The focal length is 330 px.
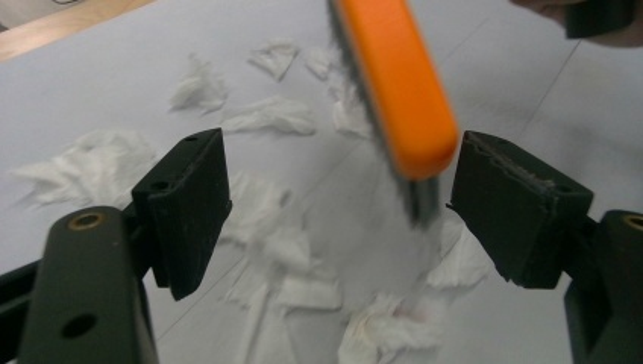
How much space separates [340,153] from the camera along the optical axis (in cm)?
24.2

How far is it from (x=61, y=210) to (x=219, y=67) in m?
0.167

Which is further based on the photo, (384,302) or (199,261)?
(384,302)

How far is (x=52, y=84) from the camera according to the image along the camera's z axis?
27.5cm

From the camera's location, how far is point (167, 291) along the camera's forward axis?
181mm

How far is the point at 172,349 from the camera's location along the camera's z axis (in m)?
0.163

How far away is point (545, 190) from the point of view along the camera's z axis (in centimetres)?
7.2

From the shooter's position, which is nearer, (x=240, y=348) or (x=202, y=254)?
(x=202, y=254)

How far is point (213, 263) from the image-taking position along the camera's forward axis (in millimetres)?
190

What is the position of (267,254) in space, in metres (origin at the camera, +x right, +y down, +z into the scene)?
(-0.029, 0.038, 0.174)

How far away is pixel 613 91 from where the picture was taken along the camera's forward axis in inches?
11.67

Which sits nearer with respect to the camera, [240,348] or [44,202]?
[240,348]

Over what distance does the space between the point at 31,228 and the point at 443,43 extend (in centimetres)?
37.1

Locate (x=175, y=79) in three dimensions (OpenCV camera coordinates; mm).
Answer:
(-127, -89, 285)

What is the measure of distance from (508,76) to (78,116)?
370mm

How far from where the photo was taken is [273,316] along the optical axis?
17.3 centimetres

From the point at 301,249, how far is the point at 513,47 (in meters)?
0.314

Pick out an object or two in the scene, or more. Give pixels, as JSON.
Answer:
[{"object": "brush", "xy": [395, 84]}]
